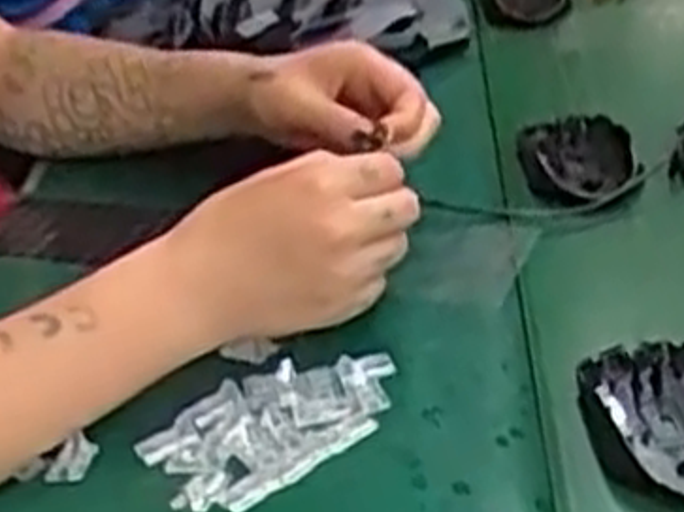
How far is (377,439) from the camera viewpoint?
615 millimetres

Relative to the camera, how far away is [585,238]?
0.777m

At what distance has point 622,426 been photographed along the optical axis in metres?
0.608

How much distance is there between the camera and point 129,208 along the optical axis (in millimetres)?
871

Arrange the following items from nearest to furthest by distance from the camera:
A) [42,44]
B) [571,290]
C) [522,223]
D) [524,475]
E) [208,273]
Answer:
[524,475]
[208,273]
[571,290]
[522,223]
[42,44]

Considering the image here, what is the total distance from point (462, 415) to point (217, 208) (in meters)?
0.152

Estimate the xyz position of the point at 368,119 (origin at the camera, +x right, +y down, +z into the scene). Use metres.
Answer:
(0.014, -0.072, 0.752)

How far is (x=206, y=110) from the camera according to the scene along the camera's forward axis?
857 millimetres

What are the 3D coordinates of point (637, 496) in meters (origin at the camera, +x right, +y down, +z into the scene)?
(0.122, 0.099, 0.565)

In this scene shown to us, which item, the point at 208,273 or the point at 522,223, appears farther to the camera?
the point at 522,223

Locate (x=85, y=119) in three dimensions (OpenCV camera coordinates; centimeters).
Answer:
(-15.8, -8.4, 89.7)

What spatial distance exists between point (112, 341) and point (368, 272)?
122 mm

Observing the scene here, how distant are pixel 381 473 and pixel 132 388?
0.130 meters

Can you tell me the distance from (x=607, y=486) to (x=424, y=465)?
3.07 inches

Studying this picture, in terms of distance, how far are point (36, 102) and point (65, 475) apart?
35.0 centimetres

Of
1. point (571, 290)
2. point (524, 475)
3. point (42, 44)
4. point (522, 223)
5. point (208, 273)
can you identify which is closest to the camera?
point (524, 475)

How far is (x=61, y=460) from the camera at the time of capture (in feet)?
2.048

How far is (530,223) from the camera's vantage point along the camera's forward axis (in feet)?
2.592

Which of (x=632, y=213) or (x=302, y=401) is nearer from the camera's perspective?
(x=302, y=401)

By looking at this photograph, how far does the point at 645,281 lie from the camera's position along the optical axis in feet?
2.300

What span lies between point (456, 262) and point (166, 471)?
21.8 centimetres

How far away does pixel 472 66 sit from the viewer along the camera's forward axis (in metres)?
1.028

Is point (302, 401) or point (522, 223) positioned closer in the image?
point (302, 401)
